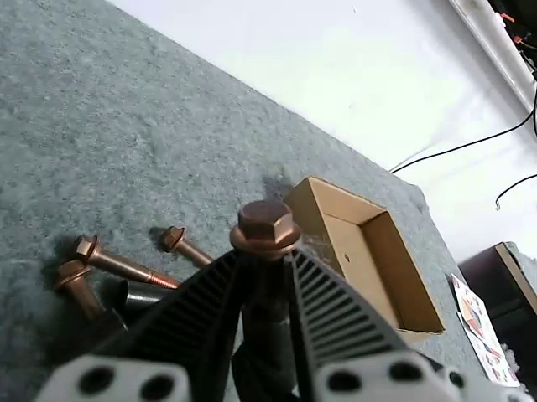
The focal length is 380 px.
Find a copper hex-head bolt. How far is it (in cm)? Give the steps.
Location: (71, 272)
Edge pixels: (59, 266), (99, 302)
Size in pixels = sqrt((99 - 59)**2 + (302 - 266)**2) = 54 px
Actual size ~ 2.7 cm
Depth = focal length * actual size / size in pixels = 380 * 2.7 / 54 = 19.0 cm
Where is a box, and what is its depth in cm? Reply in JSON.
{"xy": [351, 232], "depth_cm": 44.6}
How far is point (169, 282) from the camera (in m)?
0.232
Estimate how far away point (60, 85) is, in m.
0.277
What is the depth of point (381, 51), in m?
0.496
